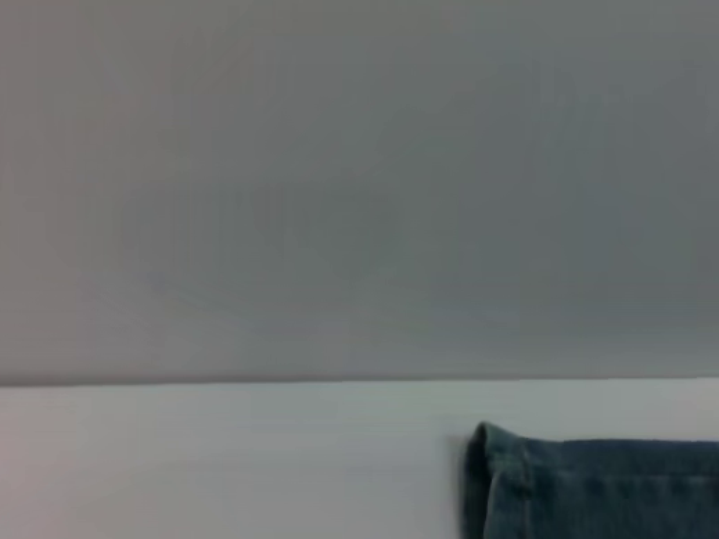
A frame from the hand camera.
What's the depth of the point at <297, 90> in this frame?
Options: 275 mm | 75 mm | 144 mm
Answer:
275 mm
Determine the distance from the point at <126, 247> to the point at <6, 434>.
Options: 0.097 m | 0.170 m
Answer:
0.097 m
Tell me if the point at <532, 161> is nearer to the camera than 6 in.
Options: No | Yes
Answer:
No
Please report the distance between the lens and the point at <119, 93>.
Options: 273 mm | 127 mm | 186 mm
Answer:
273 mm
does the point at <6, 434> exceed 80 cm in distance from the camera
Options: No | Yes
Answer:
No
